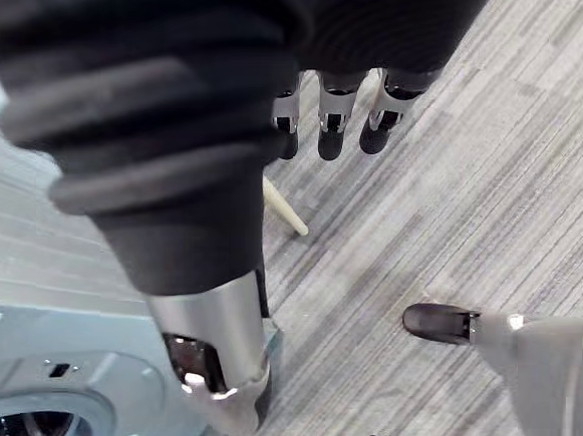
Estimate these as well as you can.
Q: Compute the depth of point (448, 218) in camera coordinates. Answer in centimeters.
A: ~61.1 cm
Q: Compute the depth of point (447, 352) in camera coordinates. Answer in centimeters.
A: ~53.7 cm
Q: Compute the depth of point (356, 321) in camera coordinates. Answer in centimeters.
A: ~60.5 cm
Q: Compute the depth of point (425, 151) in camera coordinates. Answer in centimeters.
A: ~67.1 cm
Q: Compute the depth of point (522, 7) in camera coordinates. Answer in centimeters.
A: ~70.0 cm
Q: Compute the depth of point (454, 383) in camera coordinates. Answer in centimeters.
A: ~51.9 cm
